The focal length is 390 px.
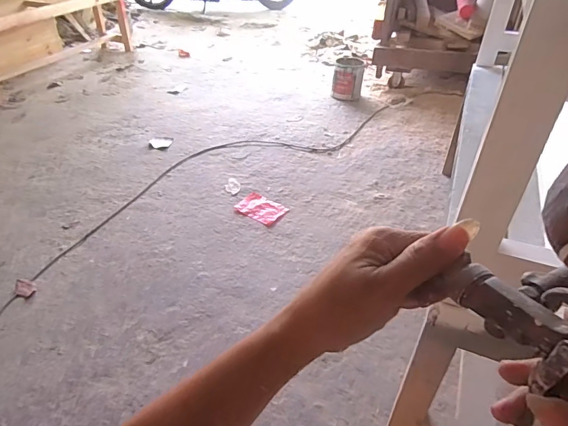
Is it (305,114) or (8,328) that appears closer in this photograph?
(8,328)

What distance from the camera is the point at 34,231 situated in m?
1.499

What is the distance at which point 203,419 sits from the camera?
0.928 ft

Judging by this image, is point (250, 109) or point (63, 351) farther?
point (250, 109)

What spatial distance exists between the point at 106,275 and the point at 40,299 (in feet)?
0.676

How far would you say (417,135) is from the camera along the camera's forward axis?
2.072 m

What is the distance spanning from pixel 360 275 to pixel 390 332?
3.095ft

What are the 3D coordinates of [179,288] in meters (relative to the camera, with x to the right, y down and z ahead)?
(-0.328, 0.234, 1.221)

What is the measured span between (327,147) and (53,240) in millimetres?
1286

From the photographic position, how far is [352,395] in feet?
3.130

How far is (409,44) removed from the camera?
8.134ft

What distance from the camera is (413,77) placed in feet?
8.360

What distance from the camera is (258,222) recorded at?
4.885 ft

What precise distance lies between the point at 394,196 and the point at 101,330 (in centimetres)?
117.1

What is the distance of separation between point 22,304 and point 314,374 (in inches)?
36.23

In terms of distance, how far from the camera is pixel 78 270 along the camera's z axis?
4.287ft

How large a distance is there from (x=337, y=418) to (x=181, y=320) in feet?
1.609

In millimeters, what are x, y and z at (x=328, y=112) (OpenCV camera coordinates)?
(254, -596, 2328)

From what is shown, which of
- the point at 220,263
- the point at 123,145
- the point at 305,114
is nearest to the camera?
the point at 220,263

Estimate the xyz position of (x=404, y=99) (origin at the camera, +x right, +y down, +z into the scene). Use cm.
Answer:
(73.1, -69.4, 244.6)

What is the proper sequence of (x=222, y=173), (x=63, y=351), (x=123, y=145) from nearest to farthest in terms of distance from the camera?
1. (x=63, y=351)
2. (x=222, y=173)
3. (x=123, y=145)

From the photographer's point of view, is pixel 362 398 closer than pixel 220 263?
Yes

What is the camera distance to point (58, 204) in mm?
1625
